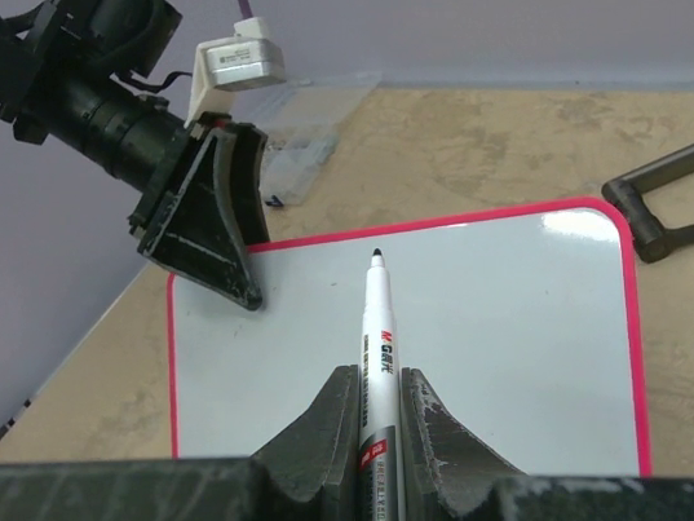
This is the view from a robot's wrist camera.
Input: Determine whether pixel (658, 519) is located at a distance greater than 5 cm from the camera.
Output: no
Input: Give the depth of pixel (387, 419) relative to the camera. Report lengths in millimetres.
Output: approximately 99 mm
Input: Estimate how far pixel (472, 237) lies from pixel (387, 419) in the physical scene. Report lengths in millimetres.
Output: approximately 235 mm
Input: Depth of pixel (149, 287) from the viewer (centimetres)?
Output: approximately 79.7 cm
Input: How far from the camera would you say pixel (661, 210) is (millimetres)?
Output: approximately 481 mm
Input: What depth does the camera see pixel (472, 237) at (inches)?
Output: approximately 12.6 in
